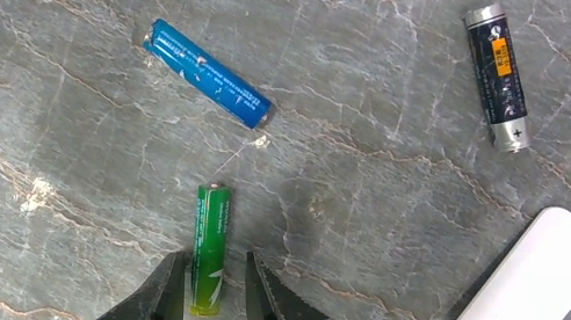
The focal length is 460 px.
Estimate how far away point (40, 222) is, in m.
0.16
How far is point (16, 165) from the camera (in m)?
0.15
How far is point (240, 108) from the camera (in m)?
0.14
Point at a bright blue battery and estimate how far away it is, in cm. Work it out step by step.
Location: (166, 42)
Edge pixels: (150, 31), (266, 118)
Apparent span = sqrt((266 - 150)**2 + (118 - 31)**2) = 145 px
Real span ~ 4.2 cm
Depth = focal length * real span / apparent span = 460 * 4.2 / 145 = 13.3 cm
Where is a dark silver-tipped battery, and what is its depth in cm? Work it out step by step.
Location: (498, 80)
Edge pixels: (482, 8), (514, 151)
Apparent span = sqrt((514 - 482)**2 + (151 - 8)**2) = 147 px
Real span ~ 4.2 cm
Depth = focal length * real span / apparent span = 460 * 4.2 / 147 = 13.1 cm
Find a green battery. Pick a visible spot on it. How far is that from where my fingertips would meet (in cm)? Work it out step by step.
Where the fingertips would meet: at (212, 263), depth ~ 14.9 cm
Green battery: at (215, 196), depth ~ 14.1 cm
Forward = object depth - fingertip depth = 14.1 - 14.9 = -0.8 cm
Right of the fingertips ~ 0.1 cm
Down from the fingertips ~ -2.2 cm
Straight-line distance = sqrt(forward**2 + right**2 + down**2) = sqrt((-0.8)**2 + 0.1**2 + (-2.2)**2) = 2.3 cm
